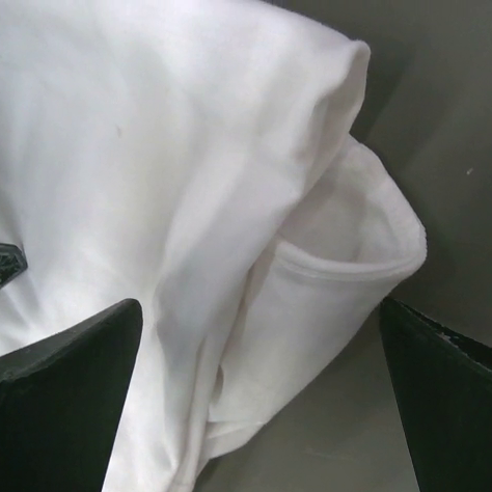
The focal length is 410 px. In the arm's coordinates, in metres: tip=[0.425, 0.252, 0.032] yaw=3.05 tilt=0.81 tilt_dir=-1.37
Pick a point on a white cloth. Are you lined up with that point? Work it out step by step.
White cloth: at (144, 142)
Spot straight below the gripper: (260, 307)
Gap right in the image ≈ -0.041 m
Gap up in the image ≈ 0.059 m
Image right, in the arm's axes = (cos(yaw), sin(yaw)) = (cos(3.05), sin(3.05)) = (-0.996, 0.091)
Image up, in the arm's axes = (-sin(yaw), cos(yaw)) = (-0.091, -0.996)
Move = gap right × image right + gap up × image up = -0.041 × (-0.996, 0.091) + 0.059 × (-0.091, -0.996) = (0.035, -0.062) m
Target = tip + move = (0.425, 0.252) + (0.035, -0.062) = (0.460, 0.190) m
Distance to move = √(0.035² + (-0.062)²) = 0.071 m
Lined up (within 0.02 m)? 0.071 ≥ 0.02, so no
